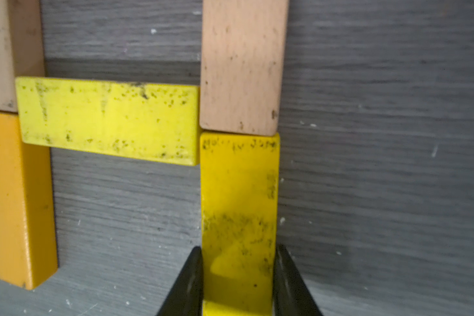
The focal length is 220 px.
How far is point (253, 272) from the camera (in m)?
0.084
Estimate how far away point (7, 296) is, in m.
0.151
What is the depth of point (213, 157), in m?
0.081
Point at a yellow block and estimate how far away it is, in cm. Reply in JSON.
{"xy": [238, 158], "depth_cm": 8.0}
